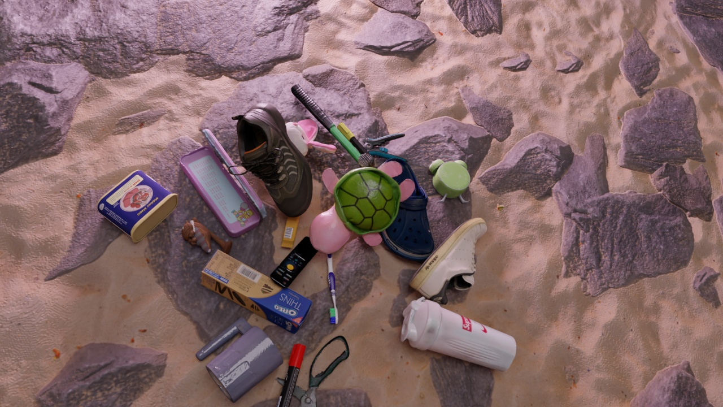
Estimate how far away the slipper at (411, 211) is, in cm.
112.2
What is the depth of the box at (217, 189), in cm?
104.0
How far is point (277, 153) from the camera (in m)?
0.946
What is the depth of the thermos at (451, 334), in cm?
100.9
